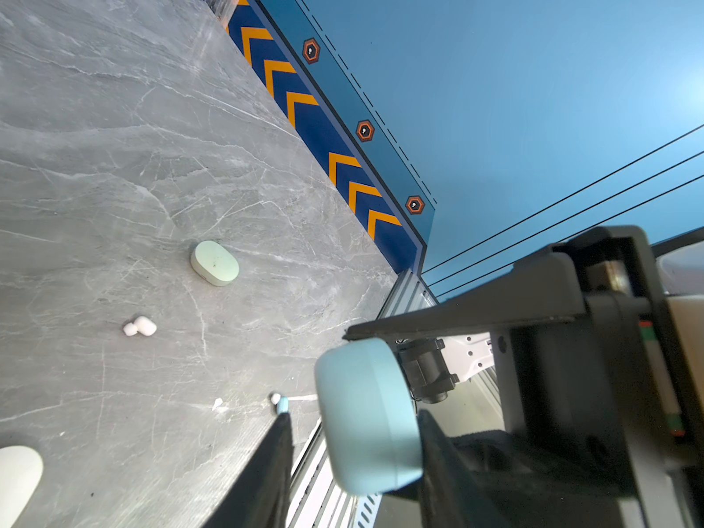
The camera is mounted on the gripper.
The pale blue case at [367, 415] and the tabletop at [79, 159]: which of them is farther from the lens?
The tabletop.
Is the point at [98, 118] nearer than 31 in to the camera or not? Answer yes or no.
Yes.
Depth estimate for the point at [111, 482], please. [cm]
26.2 cm.
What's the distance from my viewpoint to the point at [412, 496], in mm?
103 mm.
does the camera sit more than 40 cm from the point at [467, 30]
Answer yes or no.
Yes.
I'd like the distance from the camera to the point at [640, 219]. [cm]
54.1 cm.
